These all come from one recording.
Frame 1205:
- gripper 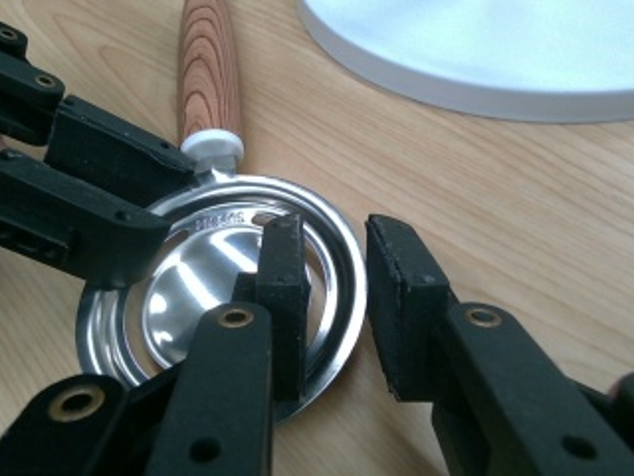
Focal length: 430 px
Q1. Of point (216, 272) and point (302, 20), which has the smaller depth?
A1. Point (216, 272) is closer to the camera.

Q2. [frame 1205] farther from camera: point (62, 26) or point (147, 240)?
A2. My answer is point (62, 26).

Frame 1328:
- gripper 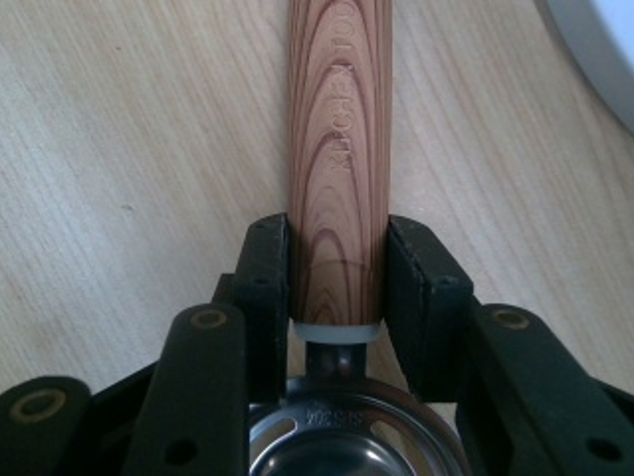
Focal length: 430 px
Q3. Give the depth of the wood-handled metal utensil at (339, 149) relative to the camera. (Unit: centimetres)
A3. 8.4 centimeters or so.

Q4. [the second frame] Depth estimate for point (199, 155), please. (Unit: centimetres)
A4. About 10.7 centimeters from the camera.

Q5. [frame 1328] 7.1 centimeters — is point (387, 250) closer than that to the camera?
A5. no

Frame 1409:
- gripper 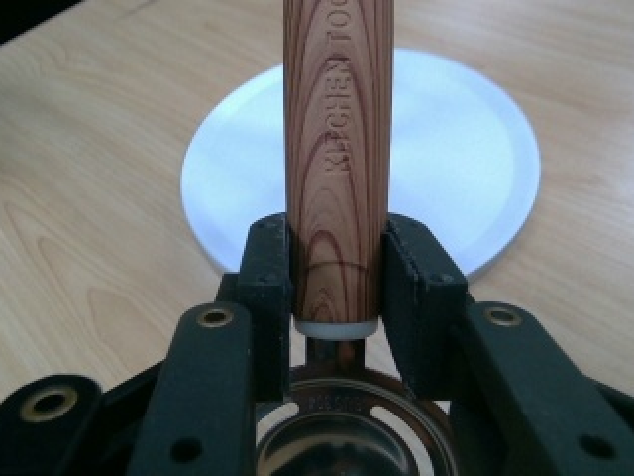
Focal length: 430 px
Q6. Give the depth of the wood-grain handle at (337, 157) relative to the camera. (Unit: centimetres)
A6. Its depth is about 9.0 centimeters.

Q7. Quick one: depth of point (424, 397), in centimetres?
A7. Somewhere near 8.1 centimeters.

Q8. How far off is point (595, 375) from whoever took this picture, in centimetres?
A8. That's 18.0 centimeters.

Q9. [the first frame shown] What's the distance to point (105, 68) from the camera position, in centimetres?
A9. Looks like 18.8 centimeters.

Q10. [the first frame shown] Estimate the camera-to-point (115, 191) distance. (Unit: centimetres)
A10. Maybe 11.3 centimeters.

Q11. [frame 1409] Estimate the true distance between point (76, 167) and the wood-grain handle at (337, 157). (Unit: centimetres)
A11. Looks like 26.9 centimeters.

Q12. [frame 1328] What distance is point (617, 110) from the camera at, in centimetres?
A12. Maybe 10.8 centimeters.

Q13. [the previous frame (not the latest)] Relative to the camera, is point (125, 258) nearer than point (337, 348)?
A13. no

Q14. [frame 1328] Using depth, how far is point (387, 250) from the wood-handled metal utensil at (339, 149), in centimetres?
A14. That's roughly 2.3 centimeters.

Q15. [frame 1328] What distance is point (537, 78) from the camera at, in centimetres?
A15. 10.9 centimeters or so.

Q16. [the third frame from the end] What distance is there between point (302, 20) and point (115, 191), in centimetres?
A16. Straight line: 12.5 centimeters.

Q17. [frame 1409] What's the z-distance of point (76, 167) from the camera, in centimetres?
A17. About 29.4 centimeters from the camera.

